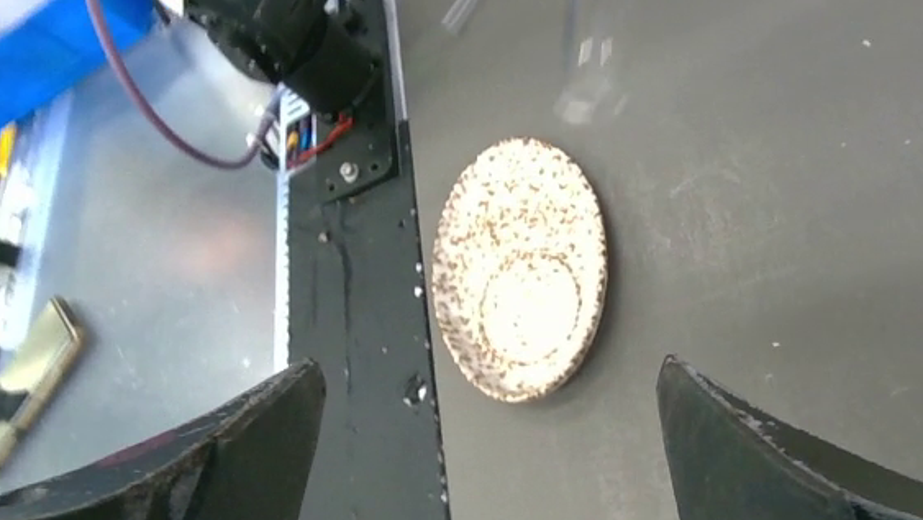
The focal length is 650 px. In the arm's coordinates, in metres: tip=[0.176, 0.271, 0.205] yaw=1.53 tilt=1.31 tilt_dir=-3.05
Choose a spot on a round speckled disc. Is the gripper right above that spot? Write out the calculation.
Round speckled disc: at (518, 245)
Where the gripper would land: (666, 476)
Gap right in the image ≈ -0.076 m
Gap up in the image ≈ 0.140 m
Image right, in the arm's axes = (cos(yaw), sin(yaw)) = (cos(1.53), sin(1.53)) = (0.041, 0.999)
Image up, in the arm's axes = (-sin(yaw), cos(yaw)) = (-0.999, 0.041)
Move = gap right × image right + gap up × image up = -0.076 × (0.041, 0.999) + 0.140 × (-0.999, 0.041) = (-0.143, -0.070) m
Goal = tip + move = (0.176, 0.271) + (-0.143, -0.070) = (0.033, 0.201) m
Length of the move = √((-0.143)² + (-0.070)²) = 0.159 m
Lined up (within 0.02 m)? 0.159 ≥ 0.02, so no
